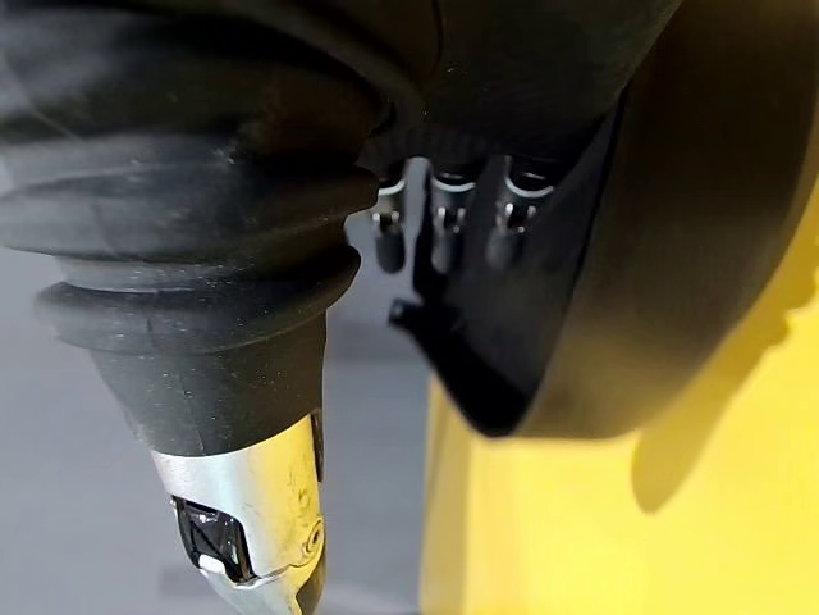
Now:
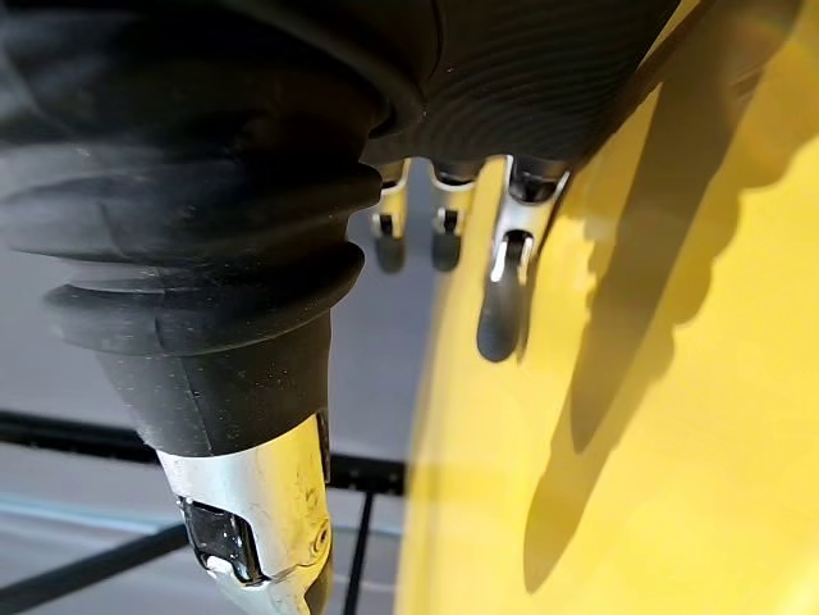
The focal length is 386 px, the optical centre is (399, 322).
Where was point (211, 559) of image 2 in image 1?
on the gripper
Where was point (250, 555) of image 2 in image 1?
on the gripper
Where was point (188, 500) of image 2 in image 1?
on the gripper
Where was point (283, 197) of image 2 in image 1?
on the gripper
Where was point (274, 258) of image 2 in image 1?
on the gripper
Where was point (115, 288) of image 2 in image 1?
on the gripper
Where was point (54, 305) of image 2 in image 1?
on the gripper
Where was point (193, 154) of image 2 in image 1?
on the gripper
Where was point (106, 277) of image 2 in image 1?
on the gripper
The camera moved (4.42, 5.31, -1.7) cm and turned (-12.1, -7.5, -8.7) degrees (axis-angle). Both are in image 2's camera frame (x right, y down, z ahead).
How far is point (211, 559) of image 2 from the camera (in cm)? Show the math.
Same point in image 1: it moves with the camera, so can't triangulate
Depth by eye ≈ 8.7 cm
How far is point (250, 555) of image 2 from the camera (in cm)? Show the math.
Same point in image 1: it moves with the camera, so can't triangulate
Depth by eye ≈ 8.3 cm
